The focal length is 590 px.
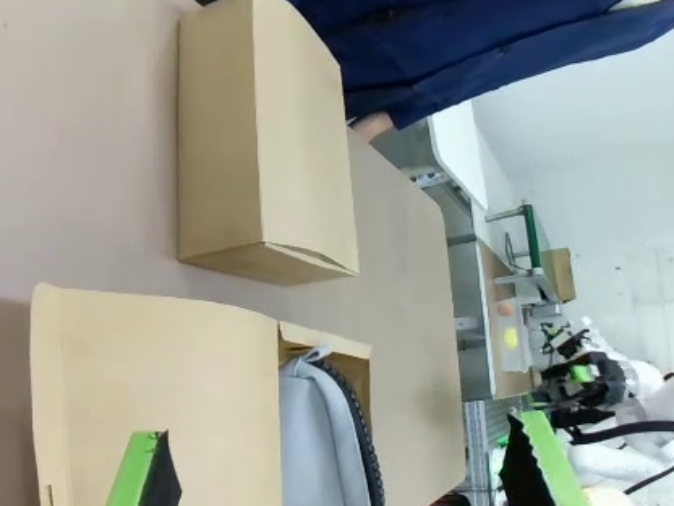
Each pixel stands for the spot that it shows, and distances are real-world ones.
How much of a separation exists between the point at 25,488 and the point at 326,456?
9.41 inches

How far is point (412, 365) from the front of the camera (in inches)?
36.92

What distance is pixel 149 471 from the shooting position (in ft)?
0.375

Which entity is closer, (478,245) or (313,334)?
(313,334)

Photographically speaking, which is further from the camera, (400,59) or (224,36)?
(400,59)

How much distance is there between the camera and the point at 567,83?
2809 millimetres

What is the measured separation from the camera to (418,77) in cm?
86.0

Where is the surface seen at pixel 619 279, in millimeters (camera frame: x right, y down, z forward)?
(1732, 146, 3317)

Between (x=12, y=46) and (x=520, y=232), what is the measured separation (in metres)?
2.259

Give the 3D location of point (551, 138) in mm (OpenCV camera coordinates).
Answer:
(1265, -680, 3272)

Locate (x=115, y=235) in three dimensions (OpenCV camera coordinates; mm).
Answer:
(-164, -14, 415)

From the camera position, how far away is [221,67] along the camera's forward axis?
47.3 cm

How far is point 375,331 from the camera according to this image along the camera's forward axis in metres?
0.818

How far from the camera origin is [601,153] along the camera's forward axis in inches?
132.49

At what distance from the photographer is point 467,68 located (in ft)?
2.744

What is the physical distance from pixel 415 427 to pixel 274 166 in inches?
23.51

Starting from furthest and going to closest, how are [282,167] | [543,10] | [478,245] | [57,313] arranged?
[478,245] > [543,10] > [282,167] > [57,313]

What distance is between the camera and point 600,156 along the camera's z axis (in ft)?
11.146

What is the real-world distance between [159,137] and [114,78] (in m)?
0.065

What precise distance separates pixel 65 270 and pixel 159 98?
189 mm

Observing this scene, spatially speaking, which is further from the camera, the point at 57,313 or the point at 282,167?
the point at 282,167

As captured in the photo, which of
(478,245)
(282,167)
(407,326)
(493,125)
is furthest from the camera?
(493,125)

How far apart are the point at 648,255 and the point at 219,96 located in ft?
11.271
